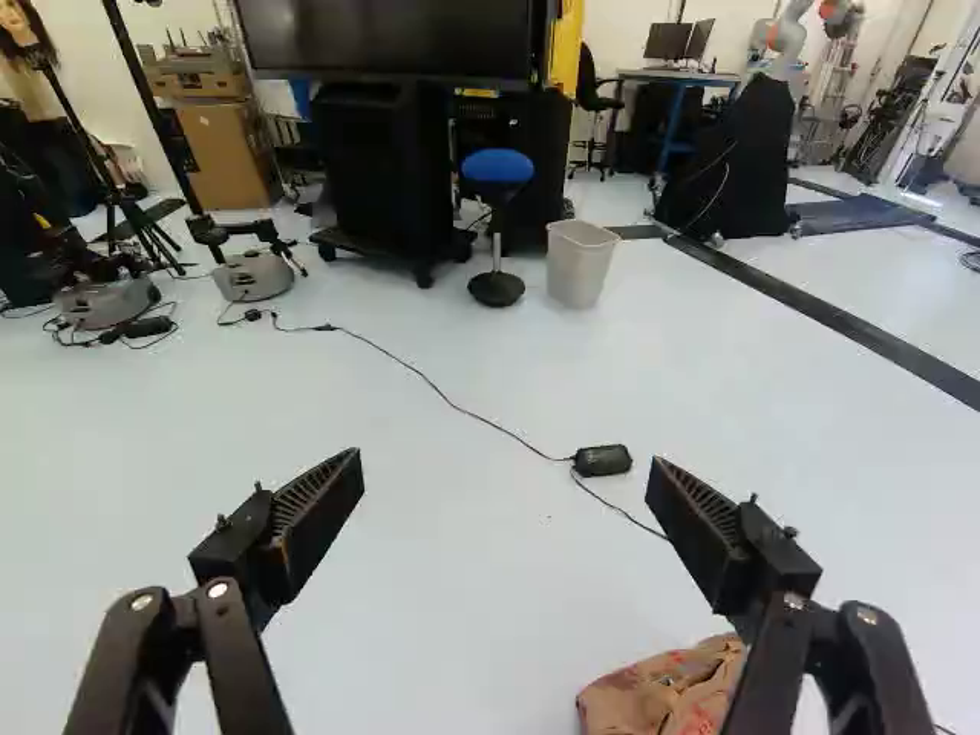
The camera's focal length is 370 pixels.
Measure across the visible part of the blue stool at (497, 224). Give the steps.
Actual size ≈ 72.9 cm
Endpoints: (497, 149), (497, 307)
Size in the image = 307 − 149 = 158 px
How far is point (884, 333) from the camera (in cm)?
191.3
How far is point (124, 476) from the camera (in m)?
1.144
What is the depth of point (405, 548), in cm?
100.1
